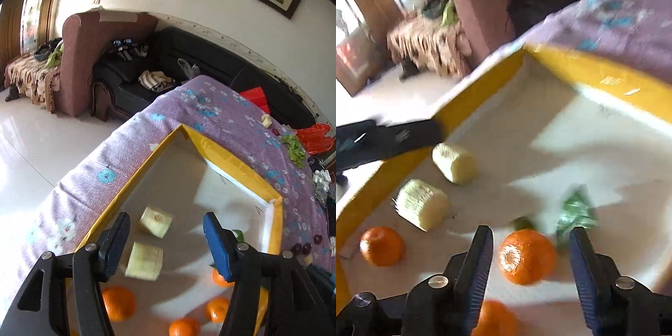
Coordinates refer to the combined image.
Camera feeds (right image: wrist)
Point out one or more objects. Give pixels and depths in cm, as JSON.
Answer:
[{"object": "yellow-rimmed white tray", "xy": [638, 87], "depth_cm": 18.8}, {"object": "green leaf", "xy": [577, 213], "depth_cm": 17.7}]

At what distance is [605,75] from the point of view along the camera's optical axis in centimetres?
21.0

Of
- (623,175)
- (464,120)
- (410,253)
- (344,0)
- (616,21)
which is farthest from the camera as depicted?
(344,0)

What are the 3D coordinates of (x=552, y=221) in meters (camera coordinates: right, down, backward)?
(0.035, 0.039, -0.185)

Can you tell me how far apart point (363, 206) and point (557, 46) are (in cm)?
29.4

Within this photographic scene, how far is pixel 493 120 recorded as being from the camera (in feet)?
0.866

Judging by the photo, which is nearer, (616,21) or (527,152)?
(527,152)

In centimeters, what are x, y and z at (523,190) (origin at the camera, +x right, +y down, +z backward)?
(1.6, 1.8, -20.8)

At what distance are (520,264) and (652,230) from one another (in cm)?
9.5

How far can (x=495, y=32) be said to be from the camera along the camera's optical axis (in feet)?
4.014

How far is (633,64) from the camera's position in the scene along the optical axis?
244 mm

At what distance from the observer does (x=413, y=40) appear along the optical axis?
179.4 centimetres

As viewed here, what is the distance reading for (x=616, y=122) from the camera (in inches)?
8.36

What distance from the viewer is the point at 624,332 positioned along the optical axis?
55mm

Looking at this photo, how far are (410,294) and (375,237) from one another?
148 mm

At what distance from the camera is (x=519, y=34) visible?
1.269 meters

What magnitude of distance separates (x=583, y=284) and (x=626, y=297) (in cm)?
2.1
